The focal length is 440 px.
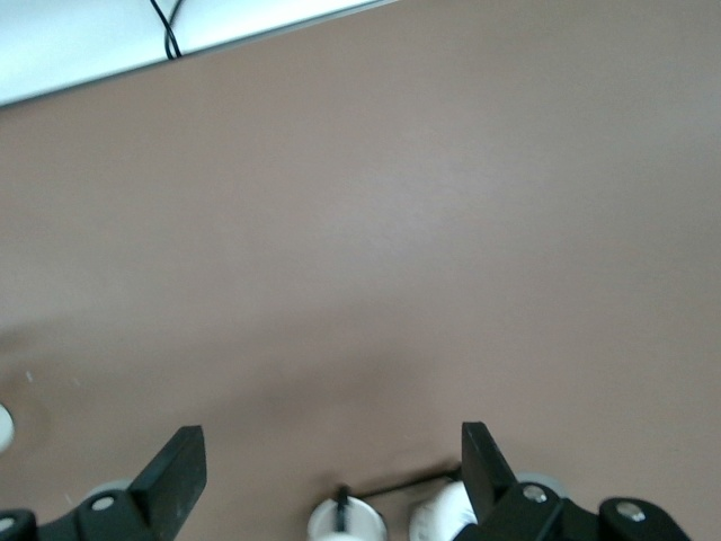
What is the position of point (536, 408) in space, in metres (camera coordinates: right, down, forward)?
(0.248, 0.195, 0.621)

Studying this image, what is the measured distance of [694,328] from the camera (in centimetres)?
61.6

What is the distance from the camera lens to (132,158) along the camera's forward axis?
60.4cm

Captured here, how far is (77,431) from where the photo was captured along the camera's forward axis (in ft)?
2.037

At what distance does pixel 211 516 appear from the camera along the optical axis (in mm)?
628

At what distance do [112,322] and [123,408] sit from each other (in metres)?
0.124

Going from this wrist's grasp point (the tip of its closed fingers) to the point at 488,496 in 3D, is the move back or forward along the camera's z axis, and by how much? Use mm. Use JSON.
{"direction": "back", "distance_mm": 47}

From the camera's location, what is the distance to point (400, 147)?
60.4 cm

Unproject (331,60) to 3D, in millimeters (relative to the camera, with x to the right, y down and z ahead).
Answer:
(-44, -292, 598)

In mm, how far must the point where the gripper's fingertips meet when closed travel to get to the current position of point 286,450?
510

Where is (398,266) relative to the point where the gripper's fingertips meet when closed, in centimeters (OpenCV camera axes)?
(6.0, -6.8, 44.8)

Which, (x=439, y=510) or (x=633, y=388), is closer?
(x=439, y=510)

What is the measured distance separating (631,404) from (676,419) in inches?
2.74

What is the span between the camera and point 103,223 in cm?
60.8

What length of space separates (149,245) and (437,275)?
1.336 feet

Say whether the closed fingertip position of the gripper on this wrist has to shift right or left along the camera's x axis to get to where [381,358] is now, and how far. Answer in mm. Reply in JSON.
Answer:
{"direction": "right", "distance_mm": 36}

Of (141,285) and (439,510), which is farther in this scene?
(141,285)

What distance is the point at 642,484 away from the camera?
24.66 inches

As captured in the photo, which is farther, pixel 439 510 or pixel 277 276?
pixel 277 276

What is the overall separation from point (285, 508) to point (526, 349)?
41.6cm

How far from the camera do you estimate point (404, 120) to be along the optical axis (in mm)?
602

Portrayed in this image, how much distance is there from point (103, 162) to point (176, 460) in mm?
605

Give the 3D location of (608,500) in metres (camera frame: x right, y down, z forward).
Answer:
(0.056, 0.052, 0.099)

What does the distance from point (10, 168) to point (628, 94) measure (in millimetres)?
867

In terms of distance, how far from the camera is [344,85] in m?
0.600
